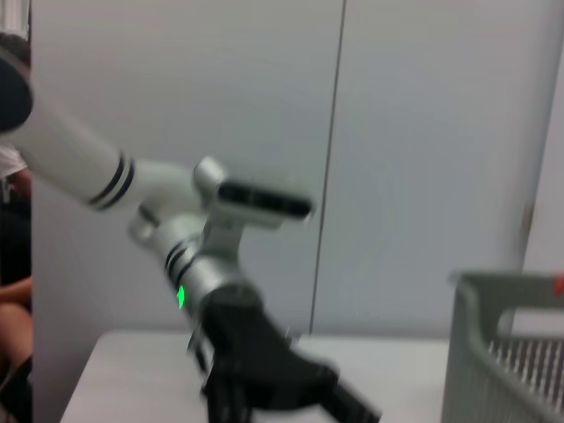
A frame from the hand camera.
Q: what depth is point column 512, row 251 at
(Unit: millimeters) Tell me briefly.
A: About 852 mm from the camera.
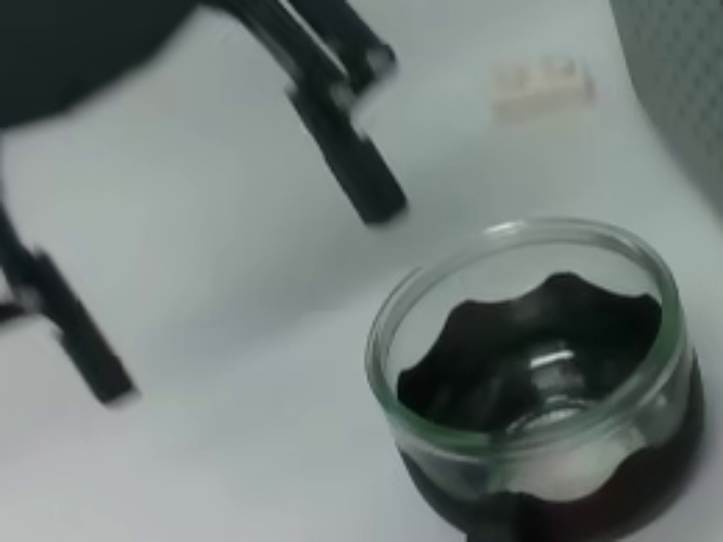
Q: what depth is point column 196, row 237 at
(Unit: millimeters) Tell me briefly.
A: About 541 mm from the camera.
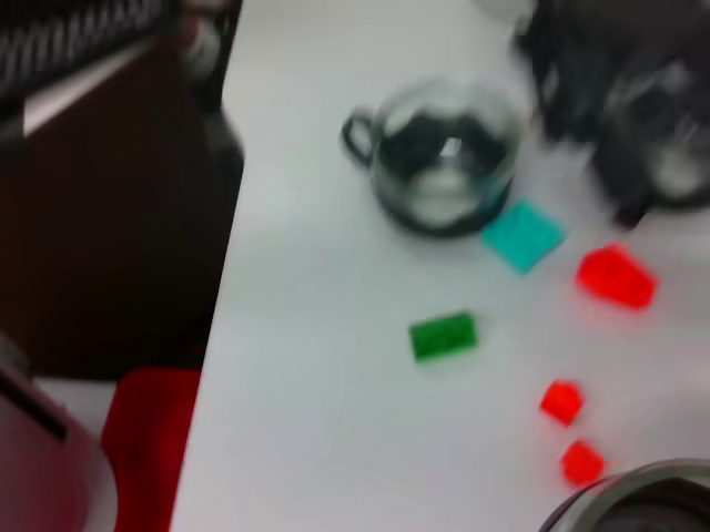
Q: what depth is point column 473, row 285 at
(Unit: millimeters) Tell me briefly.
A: About 339 mm from the camera.
